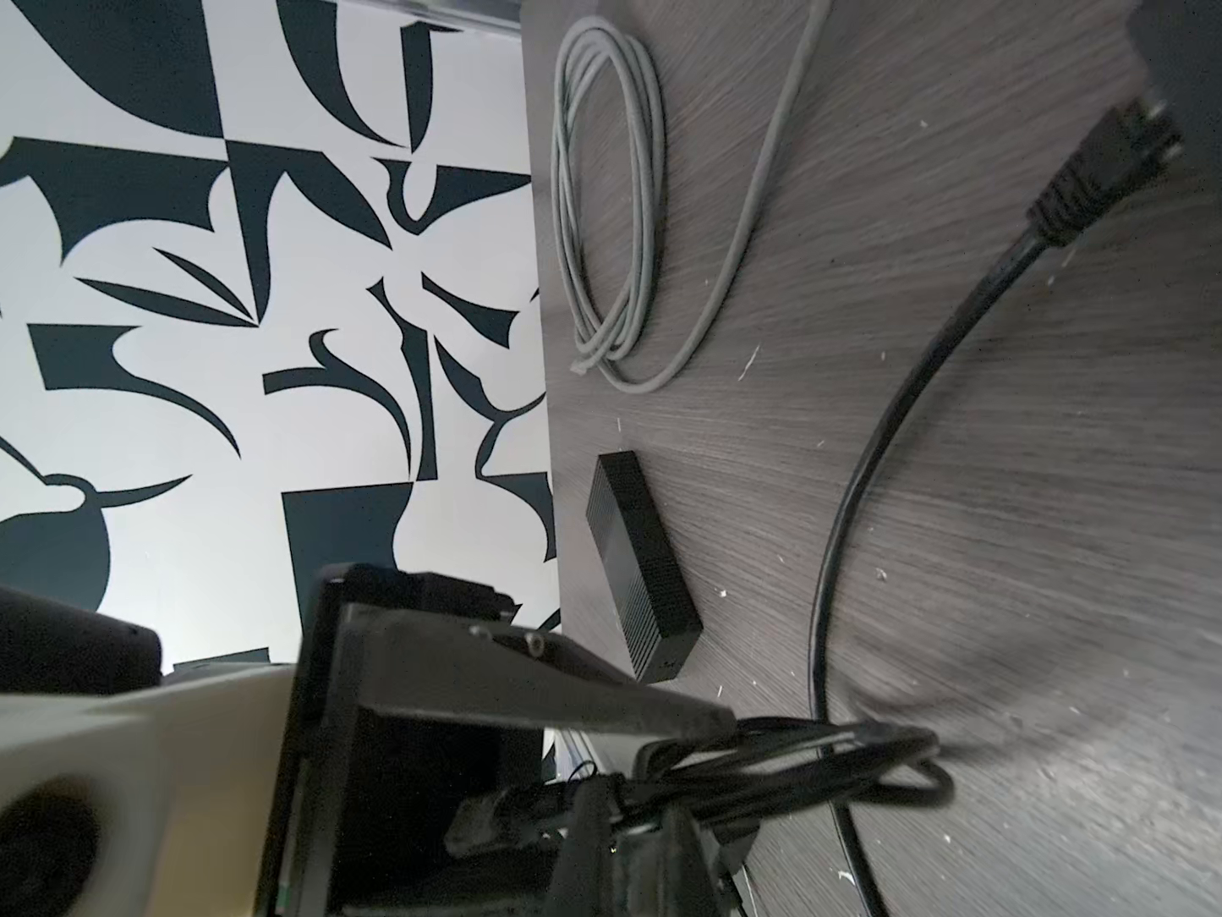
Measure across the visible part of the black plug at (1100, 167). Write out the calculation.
Physical size ~ 1.3 cm
Edge pixels: (1079, 146), (1127, 194)
Size in pixels = sqrt((1127 - 1079)**2 + (194 - 146)**2) = 68 px
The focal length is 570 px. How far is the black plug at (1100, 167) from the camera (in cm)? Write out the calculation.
Depth = focal length * physical size / size in pixels = 570 * 1.3 / 68 = 10.9 cm
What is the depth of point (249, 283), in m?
0.591
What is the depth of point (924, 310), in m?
0.176
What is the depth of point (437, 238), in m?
0.652
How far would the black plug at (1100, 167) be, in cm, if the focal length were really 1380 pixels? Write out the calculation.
Depth = focal length * physical size / size in pixels = 1380 * 1.3 / 68 = 26.4 cm
